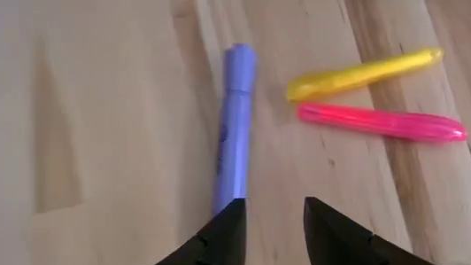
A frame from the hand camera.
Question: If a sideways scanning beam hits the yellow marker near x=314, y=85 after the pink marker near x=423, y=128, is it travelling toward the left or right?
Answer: left

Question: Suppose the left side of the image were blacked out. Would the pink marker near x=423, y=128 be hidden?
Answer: no

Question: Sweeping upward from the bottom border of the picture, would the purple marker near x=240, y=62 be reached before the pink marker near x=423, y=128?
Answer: no

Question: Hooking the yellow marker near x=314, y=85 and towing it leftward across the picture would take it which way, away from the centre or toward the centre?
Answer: toward the centre

